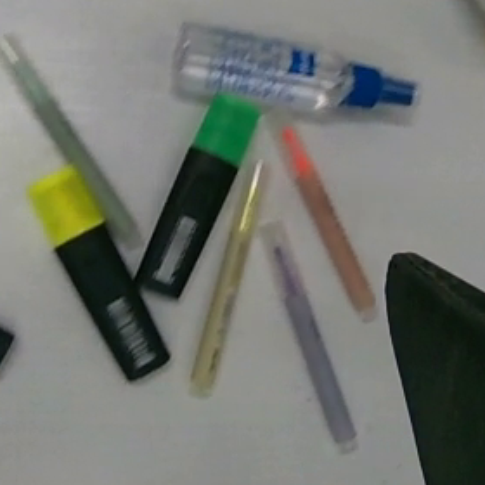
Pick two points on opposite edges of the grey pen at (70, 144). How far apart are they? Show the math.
Actual size ~ 12.3 cm
Edge pixels: (1, 40), (137, 245)
Size in pixels = sqrt((137 - 1)**2 + (245 - 40)**2) = 246 px
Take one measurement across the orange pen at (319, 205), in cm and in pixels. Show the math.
Actual size ~ 11.7 cm
Edge pixels: (276, 115), (372, 317)
Size in pixels = sqrt((372 - 276)**2 + (317 - 115)**2) = 224 px
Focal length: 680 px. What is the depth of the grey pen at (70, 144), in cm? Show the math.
Distance = focal length * actual size / size in pixels = 680 * 12.3 / 246 = 34.0 cm
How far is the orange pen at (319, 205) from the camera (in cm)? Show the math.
Distance = focal length * actual size / size in pixels = 680 * 11.7 / 224 = 35.5 cm
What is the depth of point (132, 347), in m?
0.314
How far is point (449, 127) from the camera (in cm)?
38.0
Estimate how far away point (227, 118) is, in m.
0.340
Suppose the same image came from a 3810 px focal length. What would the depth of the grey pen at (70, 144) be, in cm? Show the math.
Distance = focal length * actual size / size in pixels = 3810 * 12.3 / 246 = 190.5 cm
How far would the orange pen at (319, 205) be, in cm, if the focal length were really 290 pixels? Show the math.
Distance = focal length * actual size / size in pixels = 290 * 11.7 / 224 = 15.1 cm
